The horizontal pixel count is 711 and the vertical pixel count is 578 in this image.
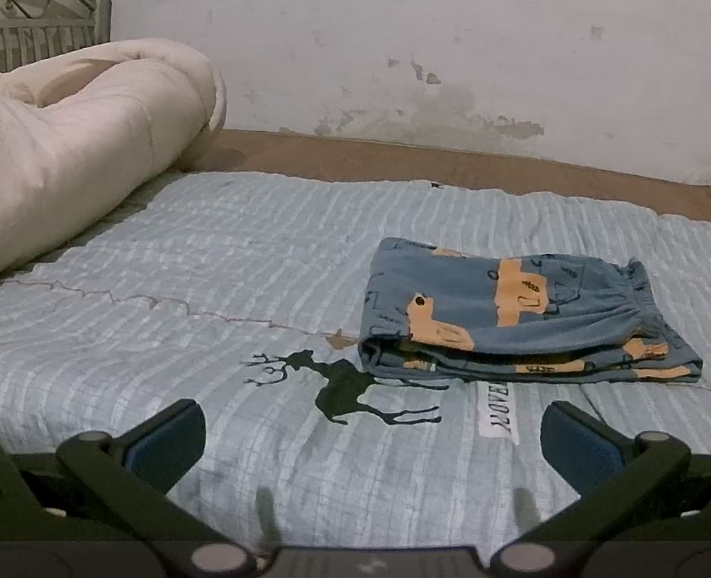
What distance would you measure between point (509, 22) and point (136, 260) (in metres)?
1.31

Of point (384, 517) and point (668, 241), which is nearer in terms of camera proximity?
point (384, 517)

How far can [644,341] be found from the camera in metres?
0.31

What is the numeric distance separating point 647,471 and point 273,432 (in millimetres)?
183

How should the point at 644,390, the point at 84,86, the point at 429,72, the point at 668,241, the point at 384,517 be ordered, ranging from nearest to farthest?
the point at 384,517 < the point at 644,390 < the point at 668,241 < the point at 84,86 < the point at 429,72

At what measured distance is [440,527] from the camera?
0.20 m

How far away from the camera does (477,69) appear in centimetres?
142.1

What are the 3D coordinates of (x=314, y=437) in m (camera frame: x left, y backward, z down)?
(0.019, -0.239, 0.070)

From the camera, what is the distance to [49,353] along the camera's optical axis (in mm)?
293

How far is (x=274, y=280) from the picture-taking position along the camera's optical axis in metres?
0.44

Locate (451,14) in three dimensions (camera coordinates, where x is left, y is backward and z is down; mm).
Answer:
(-278, -1372, -804)

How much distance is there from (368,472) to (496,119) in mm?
1435

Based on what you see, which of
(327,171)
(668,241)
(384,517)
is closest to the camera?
(384,517)

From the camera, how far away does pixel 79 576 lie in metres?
0.05

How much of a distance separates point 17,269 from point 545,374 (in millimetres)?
482

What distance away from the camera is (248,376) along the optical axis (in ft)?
0.93

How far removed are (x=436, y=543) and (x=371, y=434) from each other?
68 millimetres

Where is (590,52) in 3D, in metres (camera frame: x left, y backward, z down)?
(-0.680, -1.309, -0.690)

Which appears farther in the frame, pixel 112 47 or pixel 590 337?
pixel 112 47

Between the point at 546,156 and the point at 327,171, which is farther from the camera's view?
the point at 546,156

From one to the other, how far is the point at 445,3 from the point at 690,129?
83.4 centimetres

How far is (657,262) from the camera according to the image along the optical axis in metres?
0.51

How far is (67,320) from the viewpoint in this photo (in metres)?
0.36
